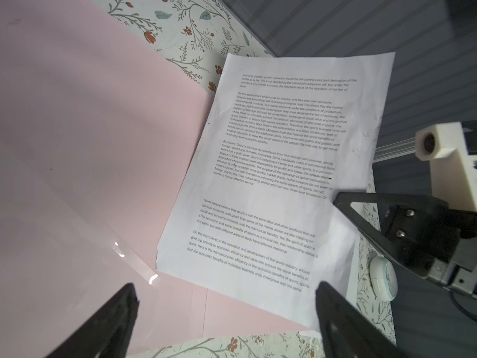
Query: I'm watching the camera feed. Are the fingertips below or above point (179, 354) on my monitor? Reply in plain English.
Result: The fingertips appear above point (179, 354) in the photo.
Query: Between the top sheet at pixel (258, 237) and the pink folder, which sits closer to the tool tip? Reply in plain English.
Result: Nearer: the top sheet
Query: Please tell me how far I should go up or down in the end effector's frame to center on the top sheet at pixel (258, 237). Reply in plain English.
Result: The gripper should go 7.6 cm down.
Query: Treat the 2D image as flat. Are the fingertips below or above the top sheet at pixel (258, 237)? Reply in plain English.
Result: The fingertips appear below the top sheet at pixel (258, 237) in the 2D image.
